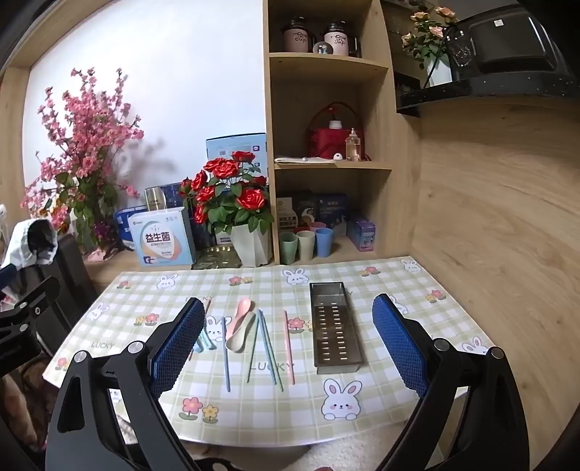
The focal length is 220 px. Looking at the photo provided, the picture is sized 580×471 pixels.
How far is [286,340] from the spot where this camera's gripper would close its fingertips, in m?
0.403

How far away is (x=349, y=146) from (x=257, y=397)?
2.676 feet

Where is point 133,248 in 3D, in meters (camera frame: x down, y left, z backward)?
(0.041, 0.855, -1.046)

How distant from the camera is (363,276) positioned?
71.2 centimetres

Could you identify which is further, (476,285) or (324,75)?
(324,75)

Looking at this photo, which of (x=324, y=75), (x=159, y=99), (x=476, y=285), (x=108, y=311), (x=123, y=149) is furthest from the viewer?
(x=123, y=149)

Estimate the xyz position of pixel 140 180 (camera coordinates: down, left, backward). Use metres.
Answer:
(-0.327, 0.789, -1.001)

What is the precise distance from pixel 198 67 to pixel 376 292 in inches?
49.00

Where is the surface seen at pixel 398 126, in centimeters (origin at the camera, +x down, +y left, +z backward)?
(-39.7, -39.1, -63.5)

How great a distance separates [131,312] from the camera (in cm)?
54.7

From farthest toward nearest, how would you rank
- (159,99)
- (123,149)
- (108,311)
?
1. (123,149)
2. (159,99)
3. (108,311)

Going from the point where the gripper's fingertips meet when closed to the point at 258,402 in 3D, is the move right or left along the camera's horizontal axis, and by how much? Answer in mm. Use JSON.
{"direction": "left", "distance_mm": 52}

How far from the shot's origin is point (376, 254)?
0.892m

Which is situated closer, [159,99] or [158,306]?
[158,306]

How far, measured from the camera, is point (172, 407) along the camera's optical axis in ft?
0.979

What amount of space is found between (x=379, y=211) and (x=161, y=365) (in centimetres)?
89.7

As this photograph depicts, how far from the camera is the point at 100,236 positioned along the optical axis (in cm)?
94.7

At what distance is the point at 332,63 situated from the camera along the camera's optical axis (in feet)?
1.863

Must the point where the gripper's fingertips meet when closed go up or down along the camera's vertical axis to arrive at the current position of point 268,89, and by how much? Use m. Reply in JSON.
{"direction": "up", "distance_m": 0.500}

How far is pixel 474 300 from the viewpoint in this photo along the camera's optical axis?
455 mm

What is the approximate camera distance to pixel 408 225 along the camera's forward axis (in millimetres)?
781

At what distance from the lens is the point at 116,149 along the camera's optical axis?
35.73 inches

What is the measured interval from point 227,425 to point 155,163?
3.797 ft

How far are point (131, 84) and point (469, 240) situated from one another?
5.378 feet

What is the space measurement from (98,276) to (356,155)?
127.8cm

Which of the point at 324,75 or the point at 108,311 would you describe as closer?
the point at 108,311

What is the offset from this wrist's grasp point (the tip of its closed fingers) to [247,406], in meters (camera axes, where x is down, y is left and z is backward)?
(0.266, 0.073, -0.194)
